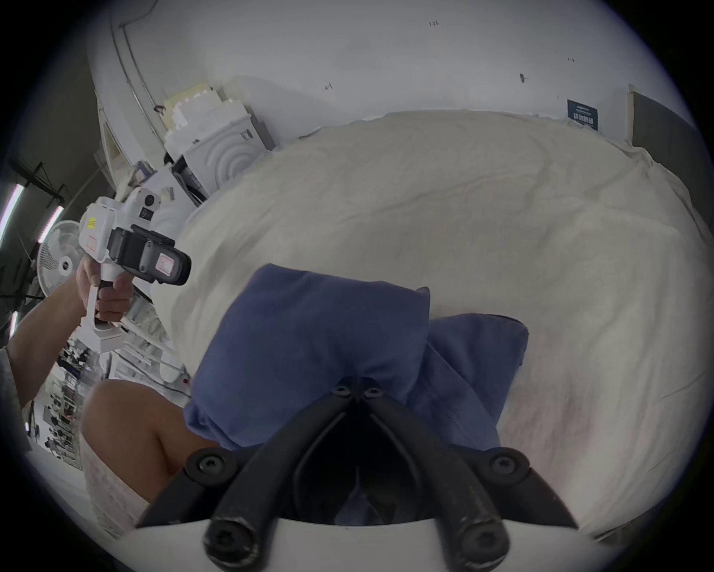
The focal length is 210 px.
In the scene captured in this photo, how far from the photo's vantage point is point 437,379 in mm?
101

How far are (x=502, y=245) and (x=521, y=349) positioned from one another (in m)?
0.122

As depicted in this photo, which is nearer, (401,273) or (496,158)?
(401,273)

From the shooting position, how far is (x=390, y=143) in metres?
0.427

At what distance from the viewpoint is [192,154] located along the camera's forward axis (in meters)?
0.783

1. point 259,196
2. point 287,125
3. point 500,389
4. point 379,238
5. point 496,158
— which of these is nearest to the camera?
point 500,389

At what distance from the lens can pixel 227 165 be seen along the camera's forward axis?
1.000 meters

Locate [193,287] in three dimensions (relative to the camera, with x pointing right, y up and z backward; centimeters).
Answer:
(-31.9, -0.3, -33.5)

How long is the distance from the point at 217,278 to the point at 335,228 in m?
0.223

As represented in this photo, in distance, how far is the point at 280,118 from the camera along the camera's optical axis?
1076 millimetres

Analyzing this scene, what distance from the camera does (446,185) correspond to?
25.7 centimetres

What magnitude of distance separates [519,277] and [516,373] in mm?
84

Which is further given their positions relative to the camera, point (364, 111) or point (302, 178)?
point (364, 111)

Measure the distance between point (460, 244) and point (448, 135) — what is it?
1.227 feet

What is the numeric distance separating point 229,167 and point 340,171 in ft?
3.562

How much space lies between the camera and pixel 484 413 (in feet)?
0.271

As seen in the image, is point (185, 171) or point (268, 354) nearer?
point (268, 354)

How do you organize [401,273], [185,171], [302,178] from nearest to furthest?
[401,273]
[302,178]
[185,171]

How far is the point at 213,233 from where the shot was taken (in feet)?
1.535

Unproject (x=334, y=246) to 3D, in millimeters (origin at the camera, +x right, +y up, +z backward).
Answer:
(-27, 47, -250)

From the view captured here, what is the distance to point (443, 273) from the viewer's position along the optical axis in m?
0.179

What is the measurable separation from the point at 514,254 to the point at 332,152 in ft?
1.794

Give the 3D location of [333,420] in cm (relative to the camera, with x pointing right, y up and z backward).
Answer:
(-0.9, -5.1, -7.0)
